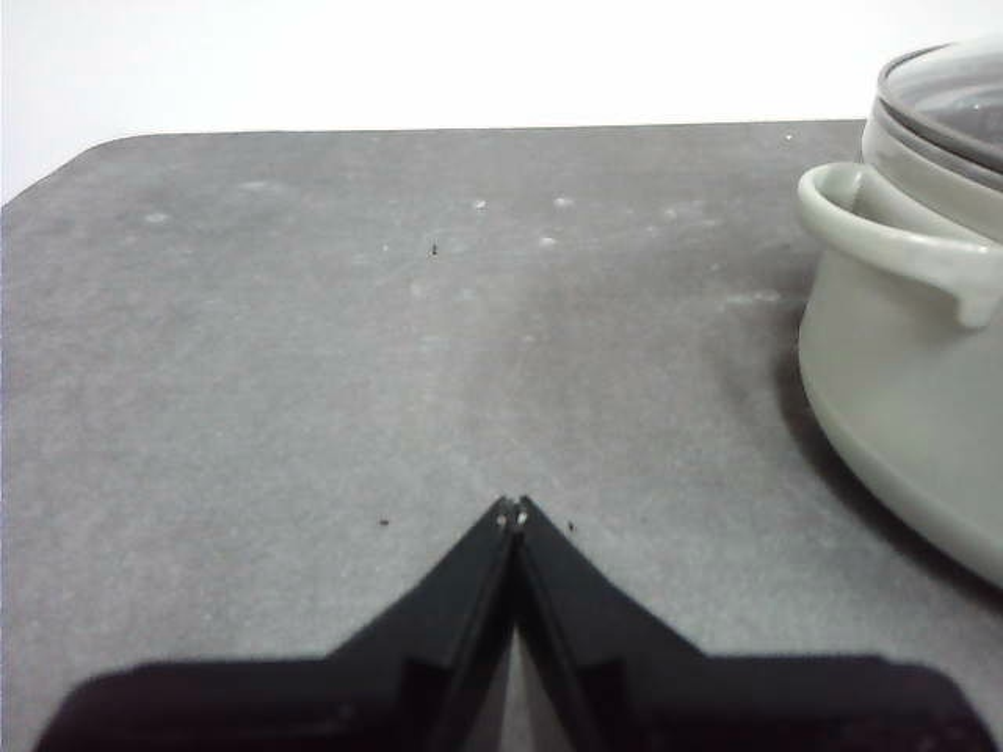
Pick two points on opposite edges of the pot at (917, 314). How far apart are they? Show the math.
Actual span ≈ 18.3 cm
Edge pixels: (900, 57), (900, 517)
Span in the image = 517 − 57 = 460 px
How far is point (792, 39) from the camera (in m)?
0.67
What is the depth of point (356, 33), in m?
0.68
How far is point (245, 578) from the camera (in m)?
0.25
